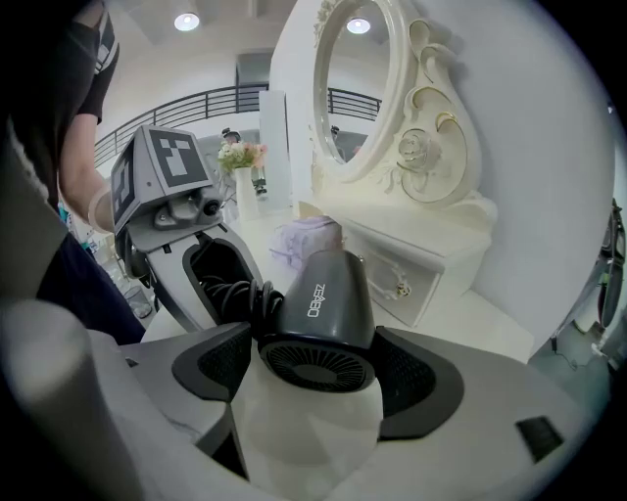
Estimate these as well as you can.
What's the range from the camera to the surface at (234,360)? -> roughly 74 millimetres
Checking: how far is the barrel at (322,303) from my camera right now? -> roughly 93 millimetres
What's the 3D distance the surface at (214,152) to the barrel at (322,303)? -> roughly 4846 millimetres
Distance to the surface at (214,152) exceeds distance to the surface at (422,133) by how much? -> roughly 2968 millimetres
Tell me the distance from the viewpoint to the surface at (293,173). -> roughly 1266 millimetres
Depth to the surface at (190,200), please. -> roughly 110 millimetres
